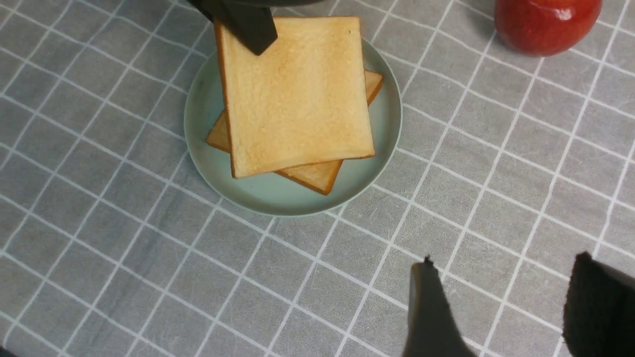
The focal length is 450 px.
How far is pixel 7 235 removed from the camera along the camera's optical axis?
15.31 inches

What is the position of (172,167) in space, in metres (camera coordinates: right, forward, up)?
(-0.136, 0.397, 0.017)

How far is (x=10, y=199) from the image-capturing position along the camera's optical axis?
15.64 inches

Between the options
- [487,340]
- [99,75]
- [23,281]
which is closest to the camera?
[487,340]

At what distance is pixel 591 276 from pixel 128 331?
354 millimetres

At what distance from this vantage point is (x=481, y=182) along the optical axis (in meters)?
0.378

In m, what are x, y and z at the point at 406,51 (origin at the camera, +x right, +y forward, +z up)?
(0.073, 0.416, 0.125)

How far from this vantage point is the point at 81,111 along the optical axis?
41.7 cm

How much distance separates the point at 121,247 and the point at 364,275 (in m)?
0.205

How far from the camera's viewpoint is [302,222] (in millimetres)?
379

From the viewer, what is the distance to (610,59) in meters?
0.406

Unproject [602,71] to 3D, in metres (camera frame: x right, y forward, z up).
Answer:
(0.246, 0.403, 0.103)

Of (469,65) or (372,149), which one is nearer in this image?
(372,149)

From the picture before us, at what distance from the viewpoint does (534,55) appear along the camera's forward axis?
389 millimetres

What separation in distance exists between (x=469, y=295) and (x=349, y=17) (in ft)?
0.782

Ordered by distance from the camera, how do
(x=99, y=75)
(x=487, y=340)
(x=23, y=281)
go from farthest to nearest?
(x=99, y=75) → (x=23, y=281) → (x=487, y=340)

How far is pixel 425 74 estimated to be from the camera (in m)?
0.407

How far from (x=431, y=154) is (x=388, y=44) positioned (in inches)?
4.52

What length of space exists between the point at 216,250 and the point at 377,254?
134 millimetres

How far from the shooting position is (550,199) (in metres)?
0.372

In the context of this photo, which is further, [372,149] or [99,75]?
[99,75]

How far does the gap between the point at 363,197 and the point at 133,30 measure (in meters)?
0.275
